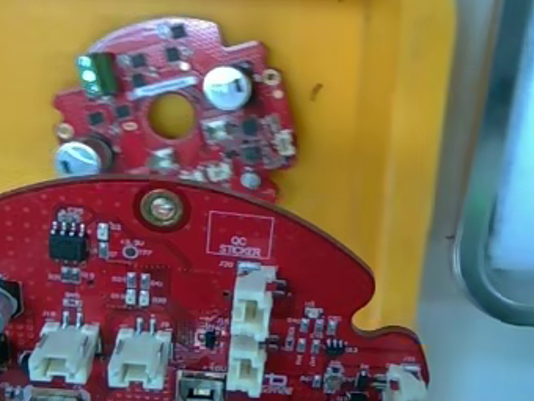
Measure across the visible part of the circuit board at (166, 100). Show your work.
Physical span ≈ 8.6 cm
Edge pixels: (69, 90), (291, 115)
Span in pixels = √((291 - 69)² + (115 - 90)²) = 223 px
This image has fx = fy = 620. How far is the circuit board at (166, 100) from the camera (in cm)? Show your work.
Depth = focal length · physical span / span in pixels = 620 · 8.6 / 223 = 23.9 cm
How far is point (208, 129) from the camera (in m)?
0.244
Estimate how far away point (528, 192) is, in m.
0.271
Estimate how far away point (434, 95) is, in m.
0.187
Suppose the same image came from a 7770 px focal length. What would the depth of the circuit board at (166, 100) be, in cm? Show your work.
Depth = focal length · physical span / span in pixels = 7770 · 8.6 / 223 = 299.7 cm
